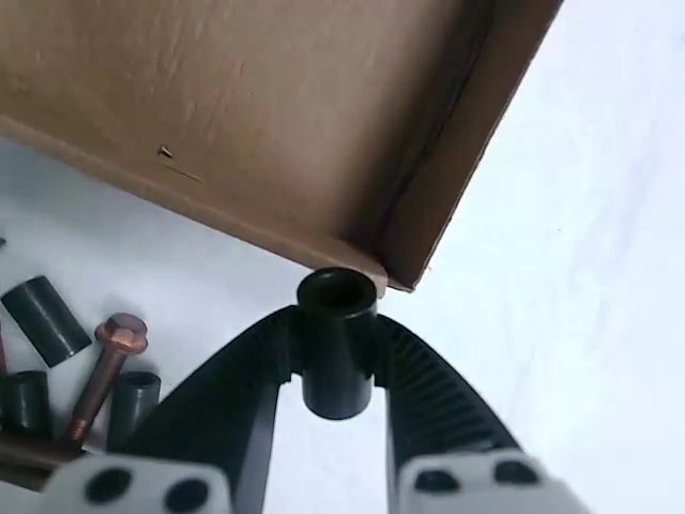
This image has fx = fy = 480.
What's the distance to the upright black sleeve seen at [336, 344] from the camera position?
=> around 0.117 m
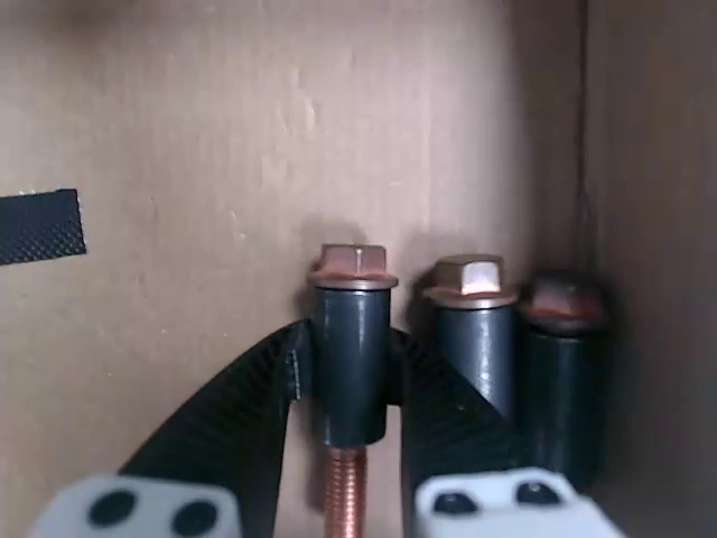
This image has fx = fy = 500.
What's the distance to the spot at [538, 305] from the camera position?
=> around 0.127 m
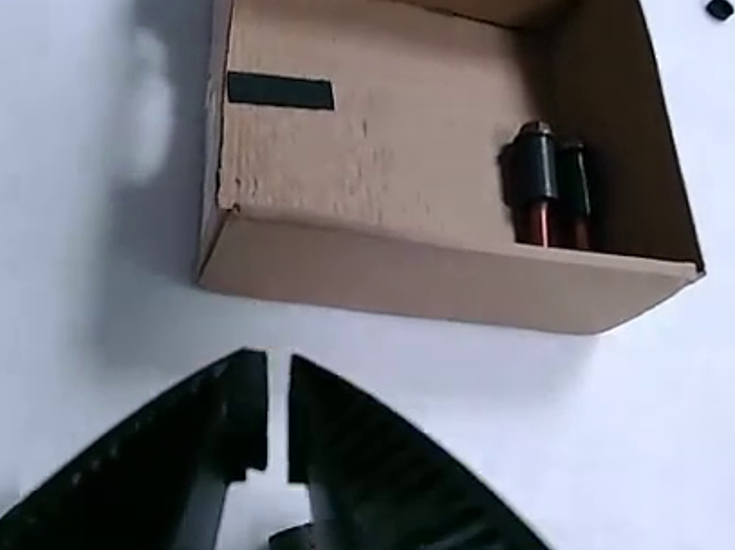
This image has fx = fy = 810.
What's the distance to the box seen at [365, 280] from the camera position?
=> around 0.303 m
